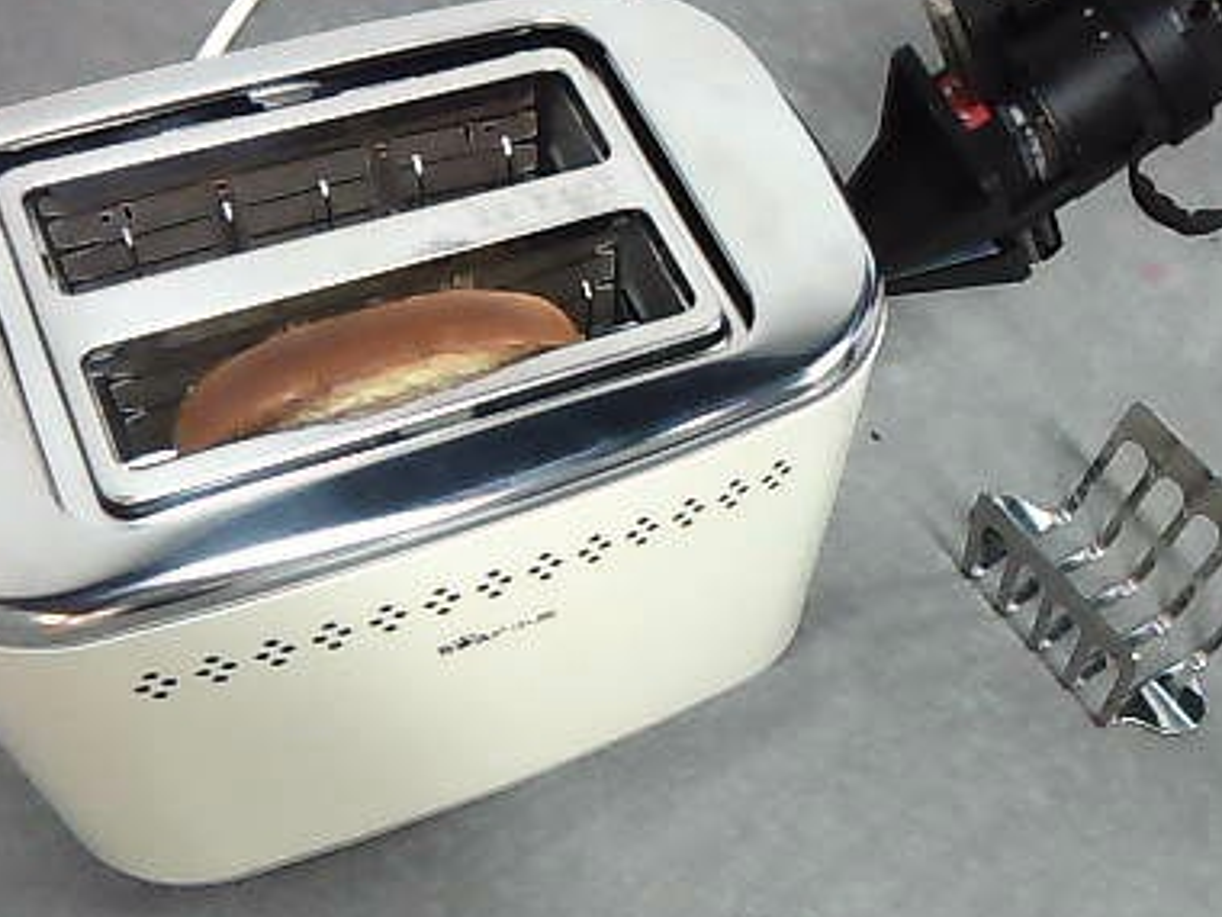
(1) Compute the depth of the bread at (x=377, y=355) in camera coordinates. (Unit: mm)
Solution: 327
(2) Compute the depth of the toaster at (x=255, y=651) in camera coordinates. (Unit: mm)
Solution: 332
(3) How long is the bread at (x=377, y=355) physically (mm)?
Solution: 89
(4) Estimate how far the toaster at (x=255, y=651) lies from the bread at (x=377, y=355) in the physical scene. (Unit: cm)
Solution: 7
